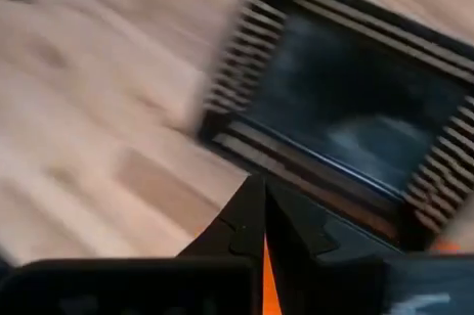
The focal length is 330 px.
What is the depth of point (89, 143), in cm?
31.5
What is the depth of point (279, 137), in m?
0.250
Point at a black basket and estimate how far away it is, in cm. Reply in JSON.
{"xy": [362, 108], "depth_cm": 22.6}
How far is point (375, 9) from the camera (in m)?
0.210
